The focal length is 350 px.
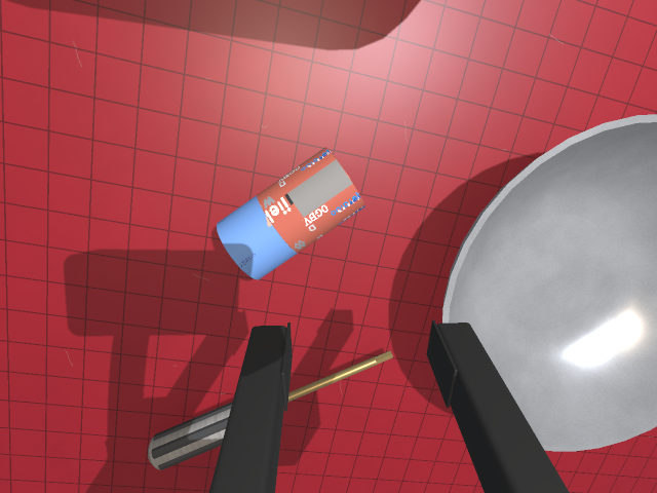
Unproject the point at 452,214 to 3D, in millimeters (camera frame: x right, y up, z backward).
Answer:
(67, 18, -191)

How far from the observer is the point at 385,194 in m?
0.184

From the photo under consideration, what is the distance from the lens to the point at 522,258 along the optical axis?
0.199 meters

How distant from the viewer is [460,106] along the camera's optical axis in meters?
0.176

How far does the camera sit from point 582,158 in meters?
0.167

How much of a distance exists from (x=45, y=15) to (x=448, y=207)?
0.202 m

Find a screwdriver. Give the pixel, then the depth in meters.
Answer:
[215, 423], 0.192 meters

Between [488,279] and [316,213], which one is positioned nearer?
[316,213]

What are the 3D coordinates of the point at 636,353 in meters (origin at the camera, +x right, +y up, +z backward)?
(0.180, -0.063, -0.205)

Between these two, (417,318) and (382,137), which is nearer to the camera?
(382,137)

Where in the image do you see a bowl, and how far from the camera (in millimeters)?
(571,287), 207 millimeters

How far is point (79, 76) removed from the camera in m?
0.155

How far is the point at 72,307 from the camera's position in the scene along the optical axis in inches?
7.18

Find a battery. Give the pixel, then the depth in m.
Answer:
(290, 215), 0.149 m

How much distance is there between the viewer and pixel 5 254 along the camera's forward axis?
0.171 metres

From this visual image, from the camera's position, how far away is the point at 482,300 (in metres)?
0.202

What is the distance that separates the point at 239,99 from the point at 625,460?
357 mm

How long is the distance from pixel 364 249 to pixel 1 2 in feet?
0.624

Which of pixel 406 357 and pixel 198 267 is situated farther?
pixel 406 357

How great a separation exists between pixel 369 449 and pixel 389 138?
194 mm
